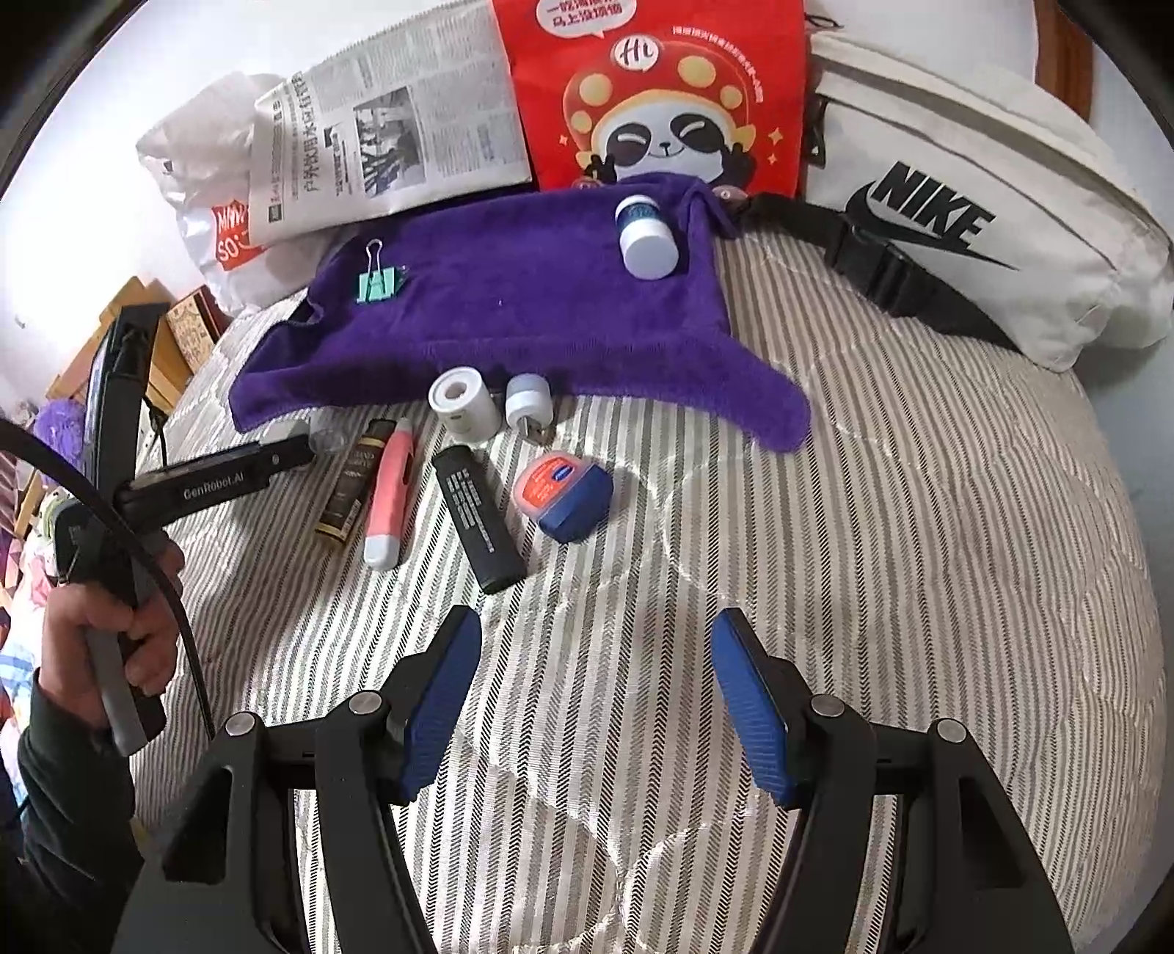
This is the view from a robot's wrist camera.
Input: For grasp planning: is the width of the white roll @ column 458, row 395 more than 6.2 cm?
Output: No
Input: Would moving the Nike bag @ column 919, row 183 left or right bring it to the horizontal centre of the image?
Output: Left
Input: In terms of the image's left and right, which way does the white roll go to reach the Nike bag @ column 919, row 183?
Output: Right
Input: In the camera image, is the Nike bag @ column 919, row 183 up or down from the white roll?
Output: Up
